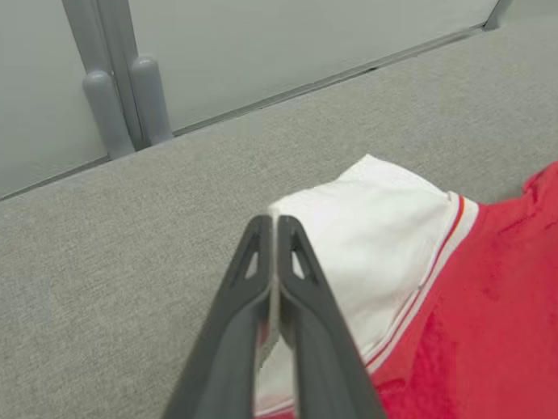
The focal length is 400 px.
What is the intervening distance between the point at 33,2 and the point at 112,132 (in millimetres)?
207

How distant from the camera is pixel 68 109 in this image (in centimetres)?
52.5

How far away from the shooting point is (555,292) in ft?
0.811

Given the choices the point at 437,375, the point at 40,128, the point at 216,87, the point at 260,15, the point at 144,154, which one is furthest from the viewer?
the point at 216,87

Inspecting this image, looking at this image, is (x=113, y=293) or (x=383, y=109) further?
(x=383, y=109)

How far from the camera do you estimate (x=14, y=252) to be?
0.236 meters

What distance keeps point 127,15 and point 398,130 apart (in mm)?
370

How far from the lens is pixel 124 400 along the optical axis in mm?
192

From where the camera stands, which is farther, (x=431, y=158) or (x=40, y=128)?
(x=40, y=128)

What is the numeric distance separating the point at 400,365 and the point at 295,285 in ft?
0.477

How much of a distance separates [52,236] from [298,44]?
57.3cm

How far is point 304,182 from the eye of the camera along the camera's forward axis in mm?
287

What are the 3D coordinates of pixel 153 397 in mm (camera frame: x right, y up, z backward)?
(-63, -94, -194)

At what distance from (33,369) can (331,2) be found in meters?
0.671

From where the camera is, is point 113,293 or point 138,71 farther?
point 138,71

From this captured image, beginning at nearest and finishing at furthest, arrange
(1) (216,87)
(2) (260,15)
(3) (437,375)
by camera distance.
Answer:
(3) (437,375) < (2) (260,15) < (1) (216,87)

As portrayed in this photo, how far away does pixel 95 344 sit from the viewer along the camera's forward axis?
0.672ft

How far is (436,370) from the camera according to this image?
0.699ft

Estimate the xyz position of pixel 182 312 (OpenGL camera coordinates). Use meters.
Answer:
(-0.054, -0.058, -0.220)

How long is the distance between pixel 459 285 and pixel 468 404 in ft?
0.215

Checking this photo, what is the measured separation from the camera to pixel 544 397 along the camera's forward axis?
211mm

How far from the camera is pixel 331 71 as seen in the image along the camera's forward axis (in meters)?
0.804

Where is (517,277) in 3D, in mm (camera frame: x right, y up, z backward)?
(147, -42, -248)
